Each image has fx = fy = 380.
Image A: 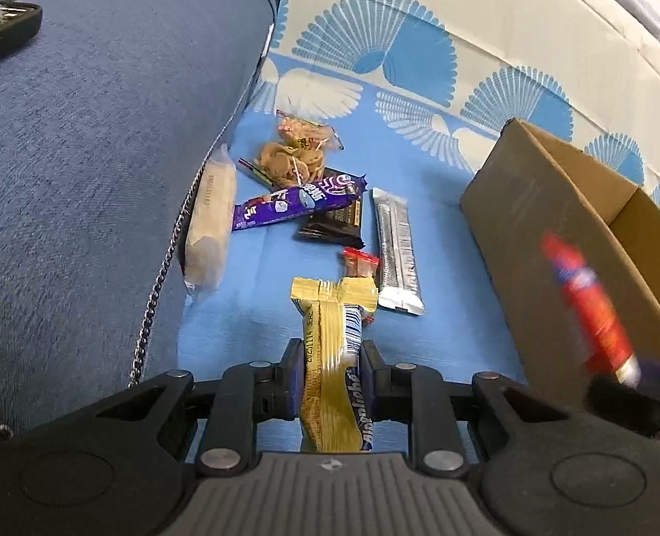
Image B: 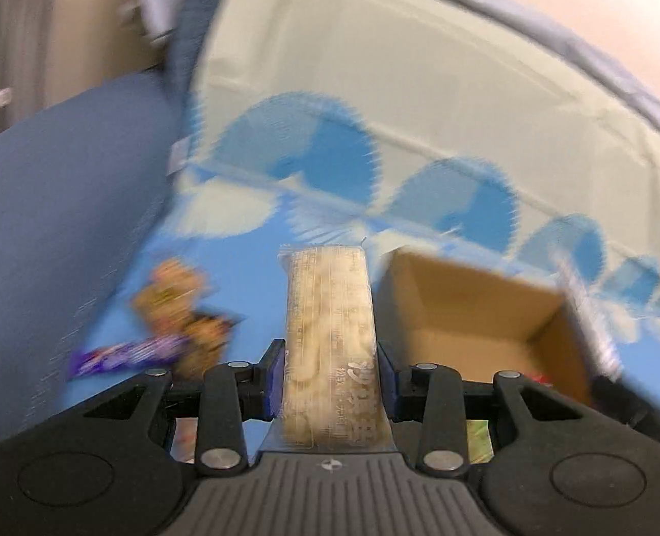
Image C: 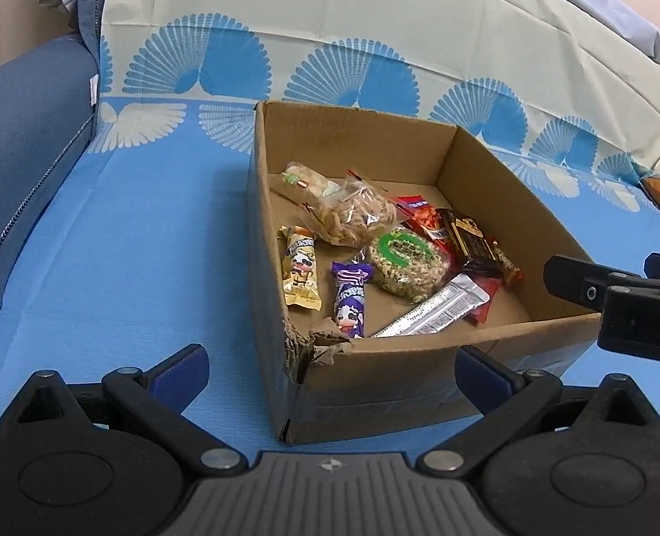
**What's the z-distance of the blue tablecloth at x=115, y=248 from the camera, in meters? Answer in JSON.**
{"result_m": 0.373}

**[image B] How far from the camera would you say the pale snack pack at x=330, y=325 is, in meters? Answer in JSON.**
{"result_m": 0.149}

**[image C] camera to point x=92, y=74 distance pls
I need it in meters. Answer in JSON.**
{"result_m": 0.492}

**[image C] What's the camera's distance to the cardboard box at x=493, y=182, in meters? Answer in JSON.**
{"result_m": 0.430}

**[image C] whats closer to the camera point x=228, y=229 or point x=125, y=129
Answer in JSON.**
{"result": "point x=228, y=229"}

